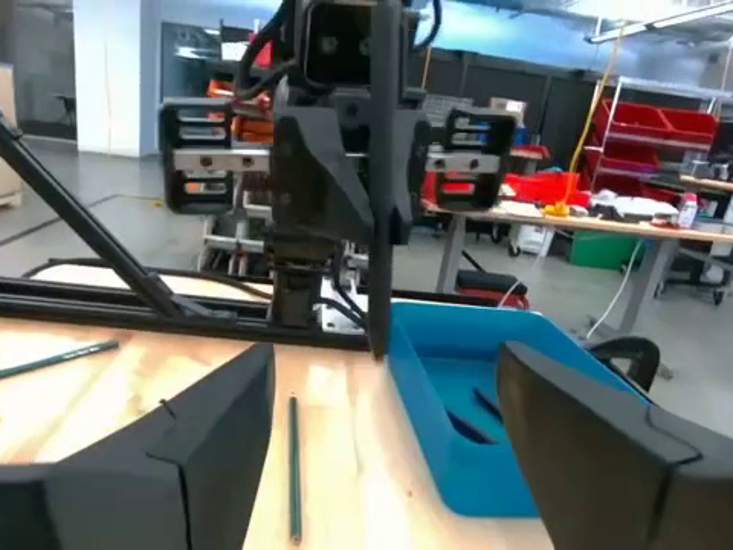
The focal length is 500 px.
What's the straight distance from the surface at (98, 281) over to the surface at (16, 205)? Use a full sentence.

The direct distance between the surface at (98, 281) and the surface at (16, 205) works out to 12.4 ft.

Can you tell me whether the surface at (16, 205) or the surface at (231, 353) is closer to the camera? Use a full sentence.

Of the two, the surface at (16, 205) and the surface at (231, 353), the one nearest the camera is the surface at (231, 353).

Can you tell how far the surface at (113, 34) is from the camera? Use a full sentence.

The camera sees the surface at (113, 34) at a depth of 15.1 ft.

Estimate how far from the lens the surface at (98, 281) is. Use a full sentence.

The camera sees the surface at (98, 281) at a depth of 2.0 ft.

